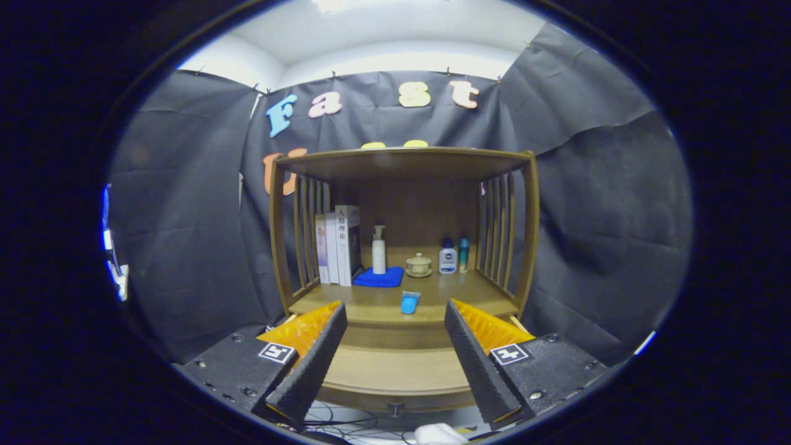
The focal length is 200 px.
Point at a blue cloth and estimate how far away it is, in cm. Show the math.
Location: (369, 280)
Endpoints: (357, 276), (402, 276)
Size in pixels = 402 - 357 = 45 px
Real size ≈ 14.0 cm
Distance = focal length × real size / size in pixels = 200 × 14.0 / 45 = 62.2 cm
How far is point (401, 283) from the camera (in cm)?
59.0
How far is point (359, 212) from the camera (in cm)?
68.8
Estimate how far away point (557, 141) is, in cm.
59.9
